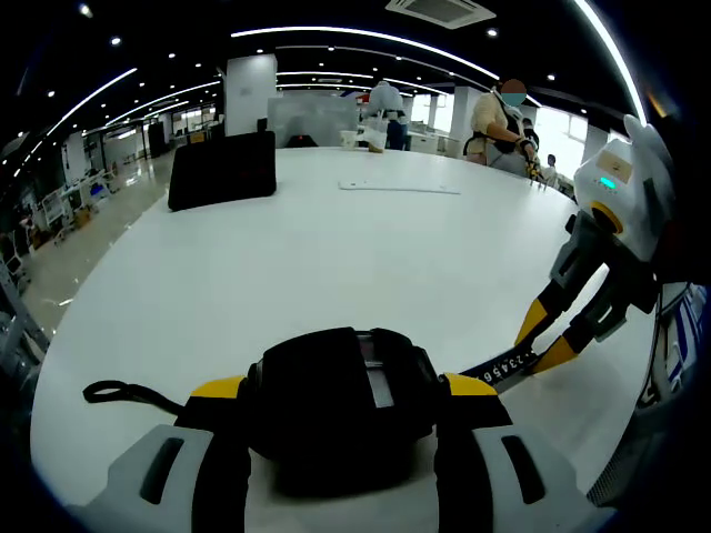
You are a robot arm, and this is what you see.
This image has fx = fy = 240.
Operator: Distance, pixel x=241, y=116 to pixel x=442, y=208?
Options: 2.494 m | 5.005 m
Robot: 5.005 m
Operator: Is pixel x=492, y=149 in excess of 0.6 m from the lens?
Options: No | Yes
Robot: Yes
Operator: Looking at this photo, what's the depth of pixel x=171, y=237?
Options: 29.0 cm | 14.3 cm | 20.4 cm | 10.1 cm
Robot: 29.0 cm
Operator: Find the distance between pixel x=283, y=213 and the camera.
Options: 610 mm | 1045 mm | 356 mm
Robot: 356 mm
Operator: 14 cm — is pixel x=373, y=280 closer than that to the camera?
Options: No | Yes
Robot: No
